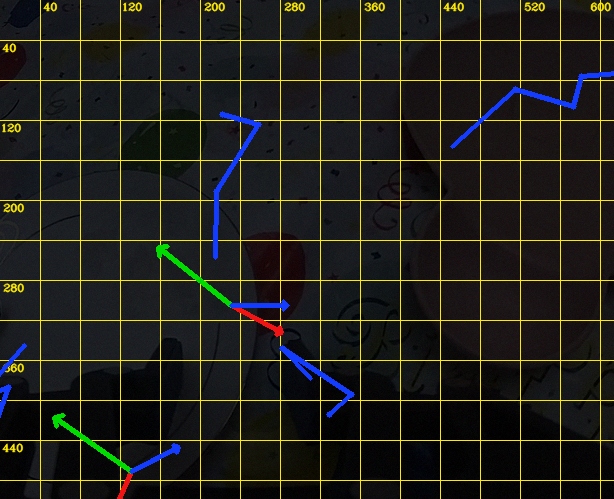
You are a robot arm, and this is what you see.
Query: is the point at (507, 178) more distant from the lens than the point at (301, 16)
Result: Nope
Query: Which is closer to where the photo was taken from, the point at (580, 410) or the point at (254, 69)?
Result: The point at (580, 410) is the nearer one.
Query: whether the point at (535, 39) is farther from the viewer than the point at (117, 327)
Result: Yep
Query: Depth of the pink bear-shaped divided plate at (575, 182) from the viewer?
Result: That's 20.9 cm.
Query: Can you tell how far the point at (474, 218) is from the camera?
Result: Roughly 18.2 cm from the viewpoint.
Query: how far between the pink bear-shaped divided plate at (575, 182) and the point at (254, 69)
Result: Around 17.7 cm, point to point.
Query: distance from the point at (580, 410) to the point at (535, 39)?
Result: Estimated: 18.7 cm.
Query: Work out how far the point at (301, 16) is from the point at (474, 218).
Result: About 17.6 cm.
